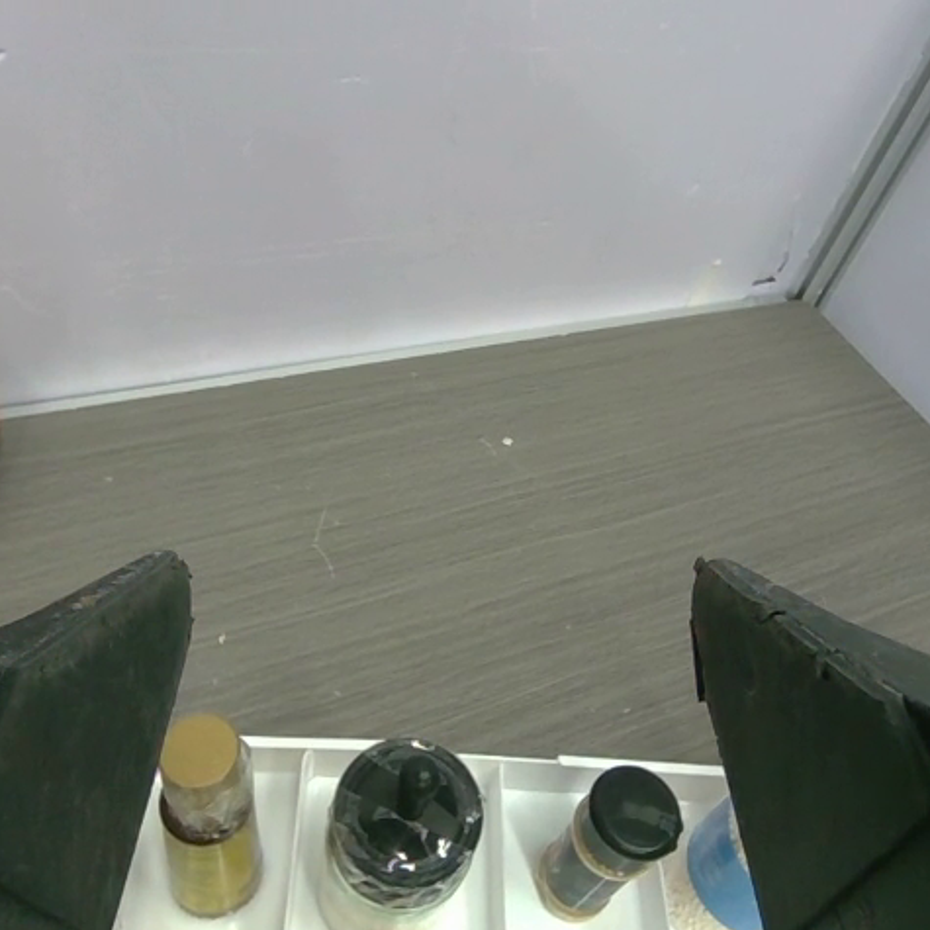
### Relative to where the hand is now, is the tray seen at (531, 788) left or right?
Right.

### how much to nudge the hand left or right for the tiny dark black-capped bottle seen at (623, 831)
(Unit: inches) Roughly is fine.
3 in right.

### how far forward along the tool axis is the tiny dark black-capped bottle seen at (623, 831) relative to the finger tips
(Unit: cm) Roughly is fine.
Approximately 3 cm.

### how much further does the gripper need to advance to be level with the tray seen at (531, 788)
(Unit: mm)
Approximately 84 mm.

